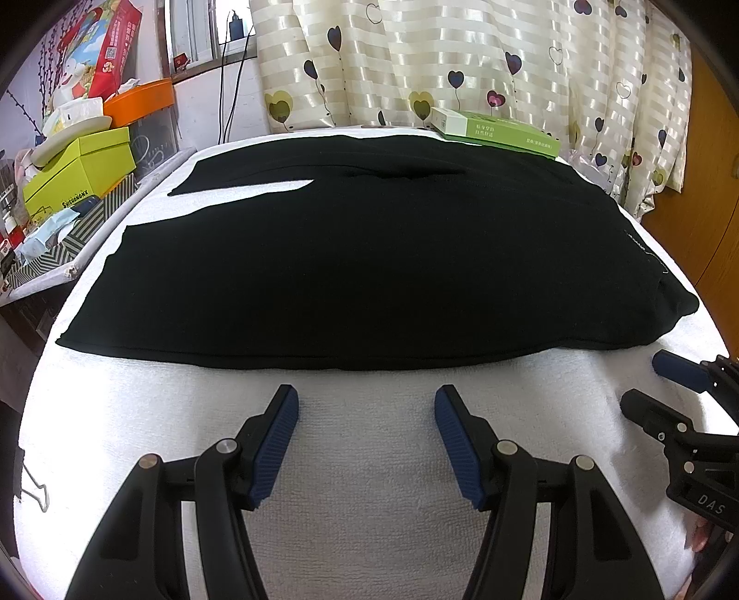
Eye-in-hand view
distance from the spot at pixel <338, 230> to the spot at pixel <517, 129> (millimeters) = 440
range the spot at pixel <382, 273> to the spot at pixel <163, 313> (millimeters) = 140
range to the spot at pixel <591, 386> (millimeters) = 120
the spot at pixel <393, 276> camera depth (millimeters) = 160
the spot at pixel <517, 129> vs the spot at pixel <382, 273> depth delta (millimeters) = 209
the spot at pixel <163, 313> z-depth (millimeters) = 148
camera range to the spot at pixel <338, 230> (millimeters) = 191
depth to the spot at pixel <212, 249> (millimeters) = 184
